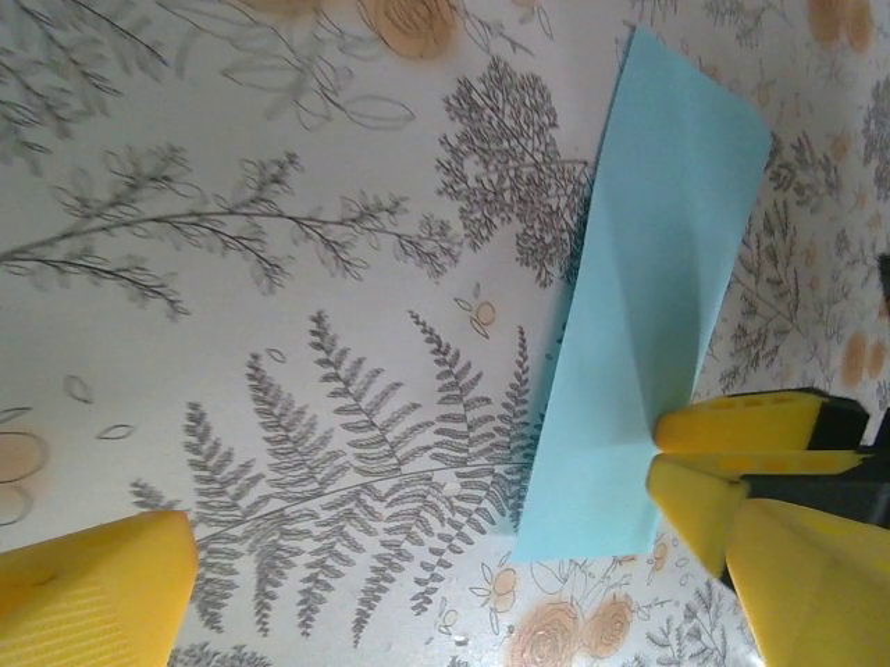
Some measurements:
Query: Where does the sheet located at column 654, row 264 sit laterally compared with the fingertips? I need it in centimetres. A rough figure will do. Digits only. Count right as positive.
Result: 8
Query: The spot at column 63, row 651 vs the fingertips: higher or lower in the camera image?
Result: lower
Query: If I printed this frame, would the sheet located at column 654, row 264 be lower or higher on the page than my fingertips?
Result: higher
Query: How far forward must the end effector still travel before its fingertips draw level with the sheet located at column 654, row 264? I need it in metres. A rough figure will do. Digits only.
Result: 0.14
